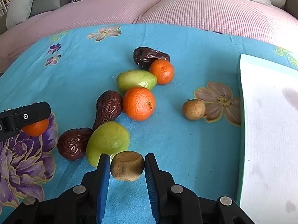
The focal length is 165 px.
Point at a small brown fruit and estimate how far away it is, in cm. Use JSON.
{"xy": [127, 165], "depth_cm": 11.4}
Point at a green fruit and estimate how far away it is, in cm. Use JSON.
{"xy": [109, 141], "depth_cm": 15.3}
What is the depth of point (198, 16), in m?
0.356
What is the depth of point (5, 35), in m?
0.958
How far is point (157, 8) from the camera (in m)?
0.447
